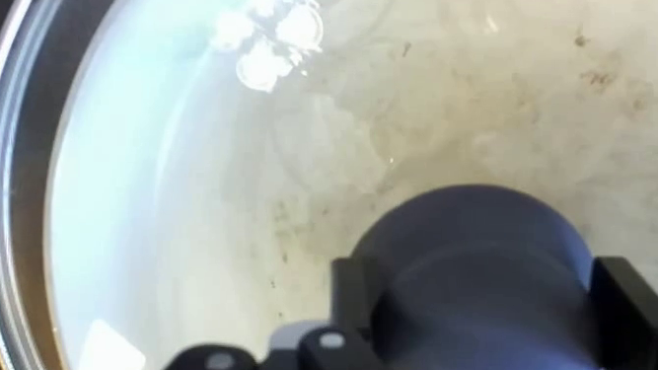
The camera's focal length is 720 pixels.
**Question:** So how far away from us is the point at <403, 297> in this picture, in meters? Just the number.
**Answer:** 0.153

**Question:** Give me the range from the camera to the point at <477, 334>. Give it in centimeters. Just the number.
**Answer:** 14.7

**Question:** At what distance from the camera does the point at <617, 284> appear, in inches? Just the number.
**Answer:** 5.9

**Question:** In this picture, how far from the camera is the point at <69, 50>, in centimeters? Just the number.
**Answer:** 20.1

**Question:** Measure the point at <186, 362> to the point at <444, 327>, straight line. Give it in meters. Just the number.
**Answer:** 0.058

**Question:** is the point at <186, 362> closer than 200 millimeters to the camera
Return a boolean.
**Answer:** True

